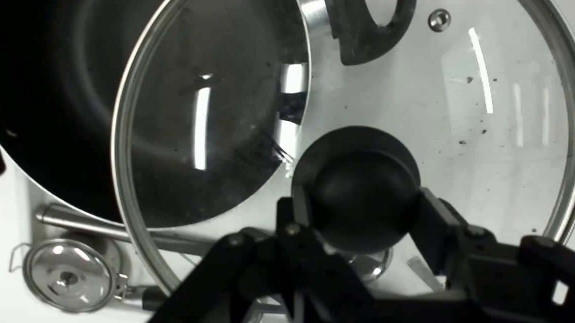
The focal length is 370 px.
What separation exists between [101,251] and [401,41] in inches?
16.27

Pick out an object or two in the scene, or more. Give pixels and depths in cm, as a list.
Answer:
- pot (59,112): 37.3 cm
- lid (476,117): 37.6 cm

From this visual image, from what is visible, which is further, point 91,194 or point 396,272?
point 396,272

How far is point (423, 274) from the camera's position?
0.445 metres

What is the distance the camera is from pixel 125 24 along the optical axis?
1.207ft

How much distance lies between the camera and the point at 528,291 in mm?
92

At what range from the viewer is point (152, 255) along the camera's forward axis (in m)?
0.210

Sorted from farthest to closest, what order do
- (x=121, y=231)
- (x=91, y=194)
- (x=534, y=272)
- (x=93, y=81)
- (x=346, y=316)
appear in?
(x=121, y=231), (x=93, y=81), (x=91, y=194), (x=534, y=272), (x=346, y=316)

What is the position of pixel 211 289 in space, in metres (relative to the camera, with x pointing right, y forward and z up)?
(-0.020, 0.096, -0.034)

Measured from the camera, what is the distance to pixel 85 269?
0.447 metres

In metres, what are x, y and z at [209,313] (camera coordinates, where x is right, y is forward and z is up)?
(-0.019, 0.088, -0.037)

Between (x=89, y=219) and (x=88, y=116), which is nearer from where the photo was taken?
(x=88, y=116)

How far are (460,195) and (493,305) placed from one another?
0.353 metres

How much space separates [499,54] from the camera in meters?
0.354

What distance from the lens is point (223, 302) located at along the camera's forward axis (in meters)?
0.095

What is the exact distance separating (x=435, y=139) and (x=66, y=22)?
15.06 inches

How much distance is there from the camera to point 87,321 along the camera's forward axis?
0.504 meters

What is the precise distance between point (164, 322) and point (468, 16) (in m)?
0.369
